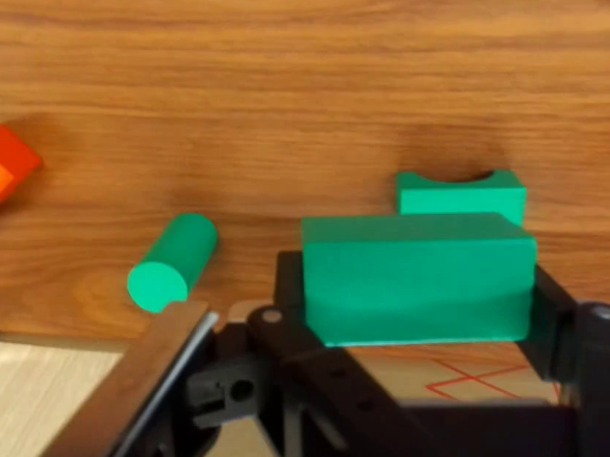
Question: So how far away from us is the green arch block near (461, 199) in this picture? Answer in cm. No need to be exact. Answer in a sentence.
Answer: Relative to the camera, the green arch block near (461, 199) sits at a depth of 27 cm.

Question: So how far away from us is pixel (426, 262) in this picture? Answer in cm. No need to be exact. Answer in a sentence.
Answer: Relative to the camera, pixel (426, 262) sits at a depth of 14 cm.

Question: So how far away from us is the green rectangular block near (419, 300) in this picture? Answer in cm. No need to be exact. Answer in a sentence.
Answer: Relative to the camera, the green rectangular block near (419, 300) sits at a depth of 14 cm.

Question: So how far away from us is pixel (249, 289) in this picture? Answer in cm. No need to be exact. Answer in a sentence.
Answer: Relative to the camera, pixel (249, 289) sits at a depth of 34 cm.

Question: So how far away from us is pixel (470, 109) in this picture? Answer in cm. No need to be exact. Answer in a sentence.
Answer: Relative to the camera, pixel (470, 109) sits at a depth of 28 cm.

